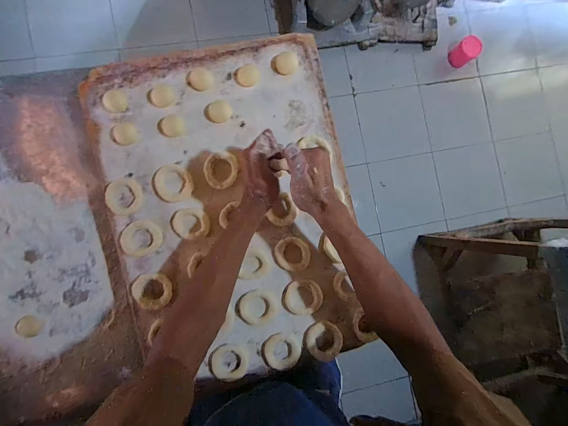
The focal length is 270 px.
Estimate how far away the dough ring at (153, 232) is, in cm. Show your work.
Endpoints: (119, 238), (163, 238)
Actual size ≈ 7.5 cm
Size in the image = 163 - 119 = 44 px
Depth = focal length · actual size / size in the image = 270 · 7.5 / 44 = 46.0 cm
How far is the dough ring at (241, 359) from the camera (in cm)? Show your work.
Endpoints: (209, 362), (248, 362)
Actual size ≈ 6.8 cm
Size in the image = 248 - 209 = 39 px
Depth = focal length · actual size / size in the image = 270 · 6.8 / 39 = 47.1 cm
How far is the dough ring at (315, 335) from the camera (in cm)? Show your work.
Endpoints: (322, 320), (322, 361)
Actual size ≈ 7.1 cm
Size in the image = 361 - 320 = 41 px
Depth = focal length · actual size / size in the image = 270 · 7.1 / 41 = 46.8 cm
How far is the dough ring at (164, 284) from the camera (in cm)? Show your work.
Endpoints: (131, 291), (172, 291)
Actual size ≈ 7.0 cm
Size in the image = 172 - 131 = 41 px
Depth = focal length · actual size / size in the image = 270 · 7.0 / 41 = 46.1 cm
